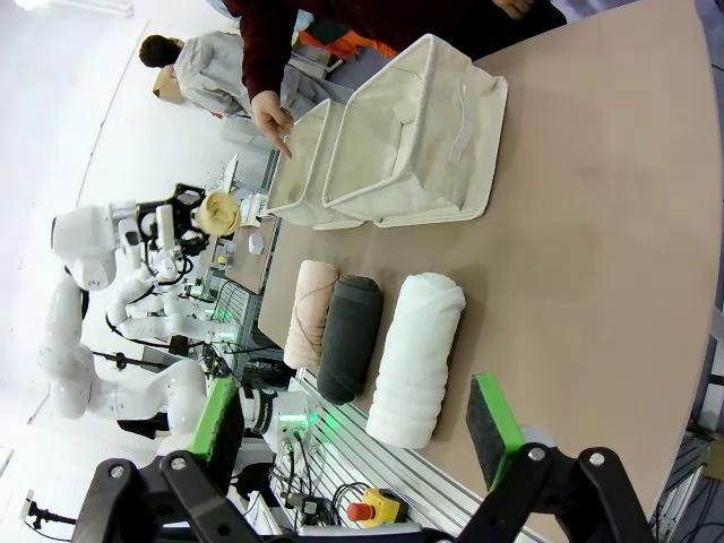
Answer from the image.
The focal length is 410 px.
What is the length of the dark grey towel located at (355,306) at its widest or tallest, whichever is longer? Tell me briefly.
Roughly 8.2in.
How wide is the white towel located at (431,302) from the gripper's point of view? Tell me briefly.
Something like 3.1in.
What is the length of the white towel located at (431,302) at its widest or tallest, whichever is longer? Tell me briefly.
It comes to about 8.4in.
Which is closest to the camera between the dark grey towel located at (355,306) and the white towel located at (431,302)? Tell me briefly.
The white towel is closest.
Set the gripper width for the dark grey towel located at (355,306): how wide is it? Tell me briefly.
Something like 3.2in.
